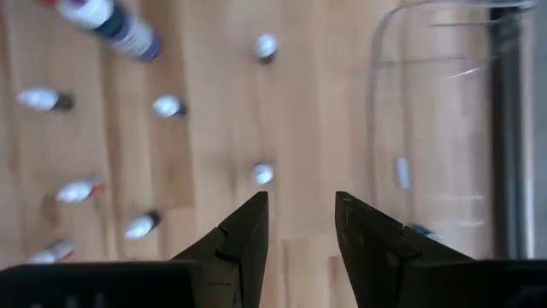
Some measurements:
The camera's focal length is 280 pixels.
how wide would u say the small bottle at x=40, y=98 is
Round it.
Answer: 2 centimeters
